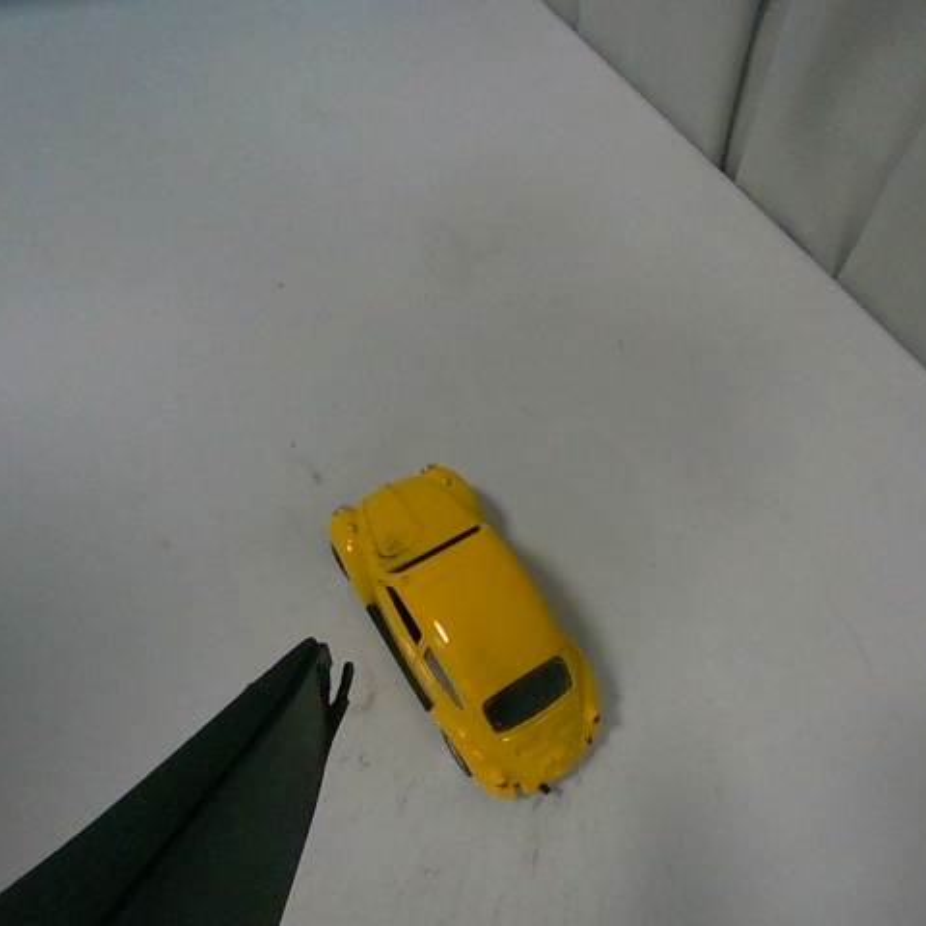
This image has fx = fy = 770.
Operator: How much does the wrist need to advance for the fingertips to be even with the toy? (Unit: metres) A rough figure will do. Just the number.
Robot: 0.08
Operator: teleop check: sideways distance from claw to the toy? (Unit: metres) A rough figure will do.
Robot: left 0.03
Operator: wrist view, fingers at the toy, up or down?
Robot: down
